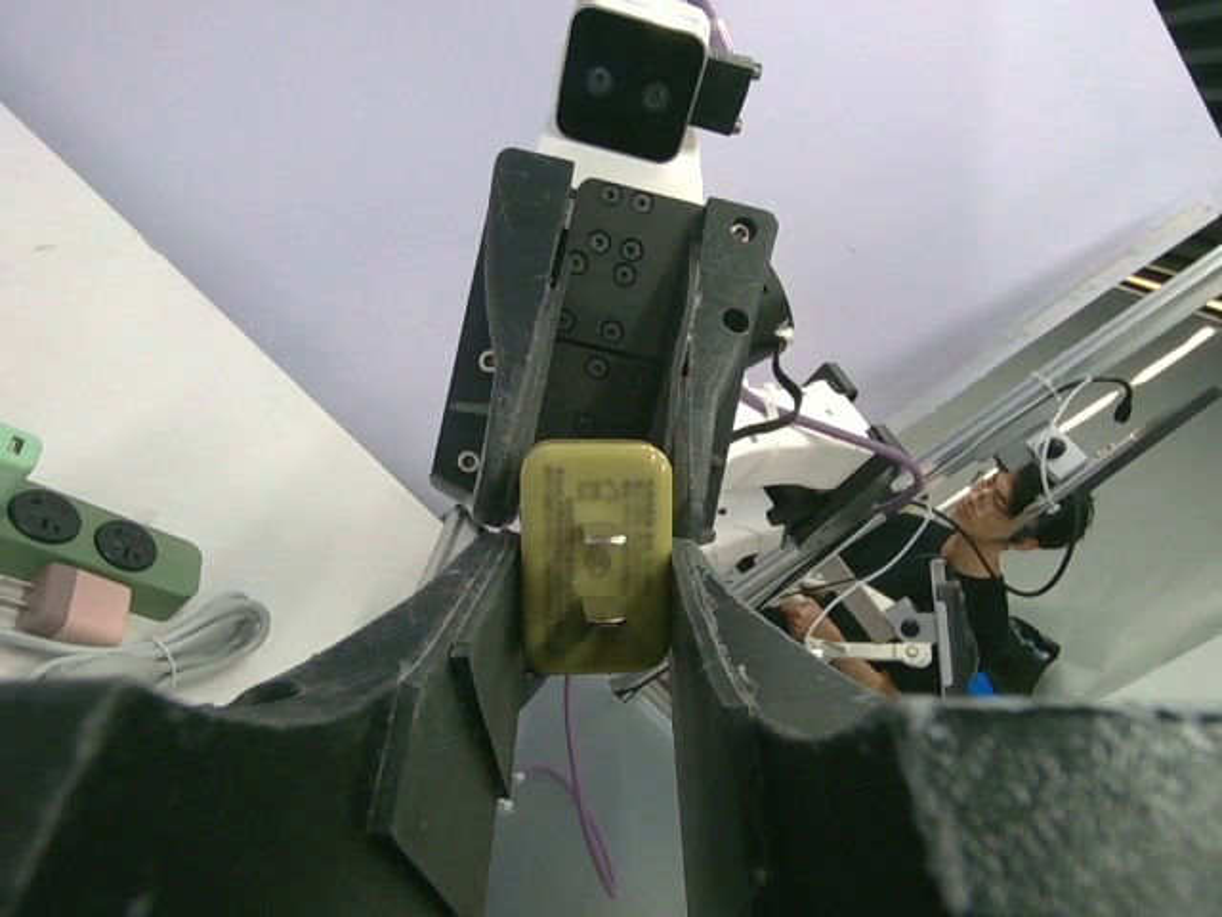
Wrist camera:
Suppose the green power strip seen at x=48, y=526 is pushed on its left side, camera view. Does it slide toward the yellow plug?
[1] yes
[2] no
1

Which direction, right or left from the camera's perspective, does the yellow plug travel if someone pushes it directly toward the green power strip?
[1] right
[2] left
2

